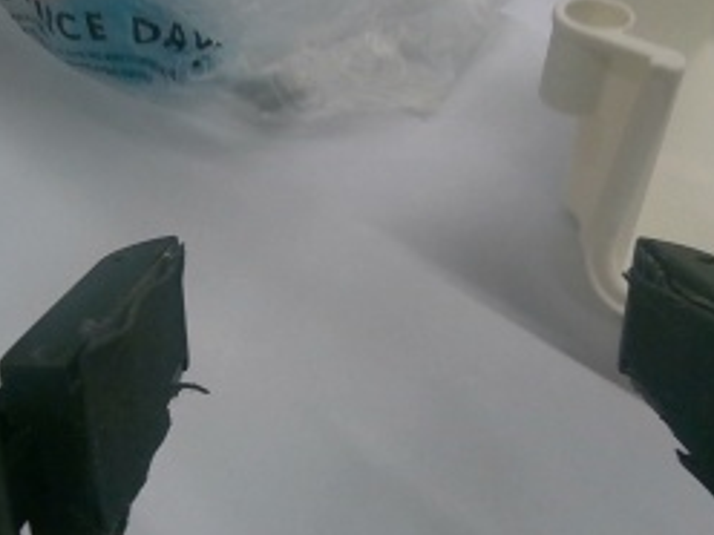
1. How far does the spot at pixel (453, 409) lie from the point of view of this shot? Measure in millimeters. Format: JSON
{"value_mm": 172}
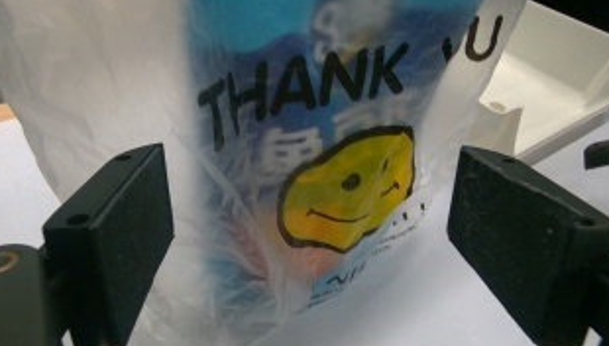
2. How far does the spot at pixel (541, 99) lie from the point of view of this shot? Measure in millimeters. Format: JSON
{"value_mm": 589}
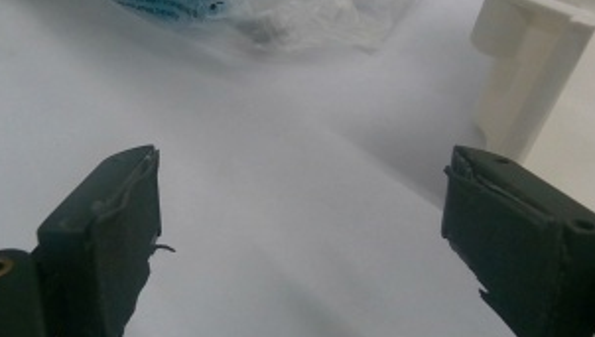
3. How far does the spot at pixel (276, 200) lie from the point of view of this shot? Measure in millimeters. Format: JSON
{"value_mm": 183}
